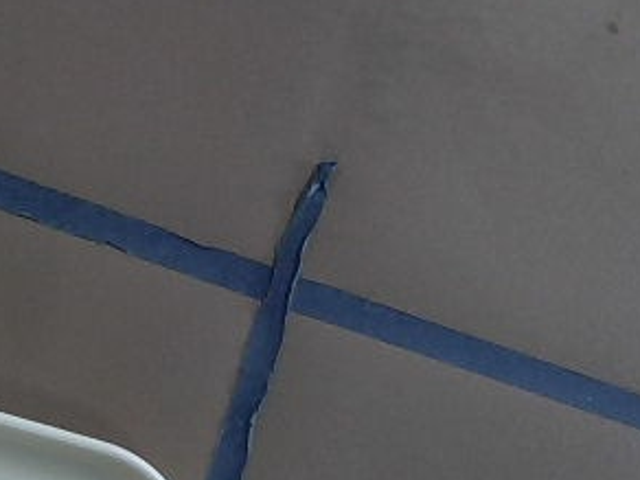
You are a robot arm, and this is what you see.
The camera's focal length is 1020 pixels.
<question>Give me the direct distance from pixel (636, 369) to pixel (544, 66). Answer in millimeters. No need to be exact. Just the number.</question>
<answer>95</answer>
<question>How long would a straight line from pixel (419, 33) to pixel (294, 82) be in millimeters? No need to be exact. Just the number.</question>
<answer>42</answer>
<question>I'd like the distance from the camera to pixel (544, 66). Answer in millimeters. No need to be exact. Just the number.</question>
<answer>319</answer>
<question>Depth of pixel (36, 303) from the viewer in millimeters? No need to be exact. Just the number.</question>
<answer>257</answer>
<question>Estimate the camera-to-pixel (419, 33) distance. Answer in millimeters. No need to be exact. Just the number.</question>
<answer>306</answer>
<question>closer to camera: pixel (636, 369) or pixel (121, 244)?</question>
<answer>pixel (121, 244)</answer>
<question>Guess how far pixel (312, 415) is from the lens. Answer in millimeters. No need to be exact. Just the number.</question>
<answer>280</answer>
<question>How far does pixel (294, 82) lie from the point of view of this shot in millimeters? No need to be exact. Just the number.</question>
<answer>290</answer>
